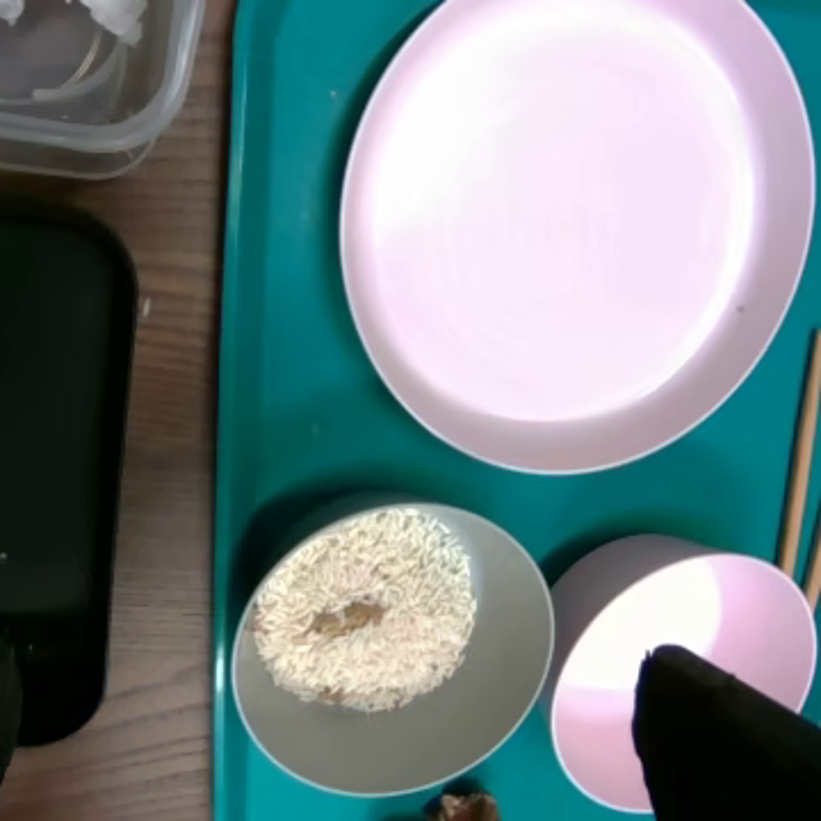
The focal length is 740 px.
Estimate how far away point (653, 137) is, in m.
0.279
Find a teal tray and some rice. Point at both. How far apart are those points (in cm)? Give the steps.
Teal tray: pixel (320, 441), depth: about 29.0 cm
Rice: pixel (366, 600), depth: about 29.2 cm
Gap in the image plane: about 6.5 cm
Depth gap = 29.2 - 29.0 = 0.2 cm
Total distance = sqrt(gap in the image plane^2 + depth gap^2) = sqrt(6.5^2 + 0.2^2) = 6.5 cm
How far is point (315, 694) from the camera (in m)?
0.301
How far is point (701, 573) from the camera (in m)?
0.325
